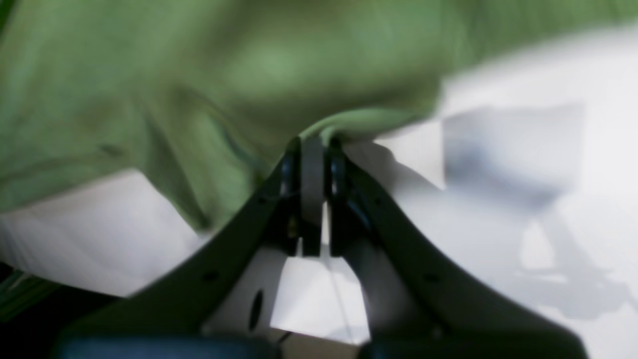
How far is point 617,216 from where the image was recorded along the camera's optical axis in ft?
0.373

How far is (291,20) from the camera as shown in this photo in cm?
13.1

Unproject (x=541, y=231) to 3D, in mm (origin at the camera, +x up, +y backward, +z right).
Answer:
(-24, -126, 103)

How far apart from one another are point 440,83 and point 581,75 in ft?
0.164

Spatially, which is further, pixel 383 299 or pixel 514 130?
pixel 514 130

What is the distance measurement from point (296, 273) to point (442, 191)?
0.107m

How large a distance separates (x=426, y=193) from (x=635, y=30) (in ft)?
0.313

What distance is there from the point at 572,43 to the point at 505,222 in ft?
0.256

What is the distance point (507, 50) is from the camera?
109 millimetres

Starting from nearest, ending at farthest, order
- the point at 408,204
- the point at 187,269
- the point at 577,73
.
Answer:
the point at 187,269 → the point at 577,73 → the point at 408,204

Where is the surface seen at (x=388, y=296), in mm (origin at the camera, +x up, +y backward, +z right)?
(-28, -66, 16)

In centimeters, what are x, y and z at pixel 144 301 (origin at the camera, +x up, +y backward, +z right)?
(-2.3, -5.2, -3.3)

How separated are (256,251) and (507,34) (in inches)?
4.89

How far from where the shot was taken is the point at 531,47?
0.106 m

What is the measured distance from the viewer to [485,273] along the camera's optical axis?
0.142 m

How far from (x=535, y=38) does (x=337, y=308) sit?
175mm

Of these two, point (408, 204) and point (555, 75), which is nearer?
point (555, 75)

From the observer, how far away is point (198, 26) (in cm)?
13.9

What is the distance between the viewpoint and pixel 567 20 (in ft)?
0.326

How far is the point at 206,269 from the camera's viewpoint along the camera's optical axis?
6.0 cm

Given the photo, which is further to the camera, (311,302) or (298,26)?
(311,302)

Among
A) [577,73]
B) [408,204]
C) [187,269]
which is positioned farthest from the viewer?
[408,204]

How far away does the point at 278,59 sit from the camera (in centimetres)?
12.9
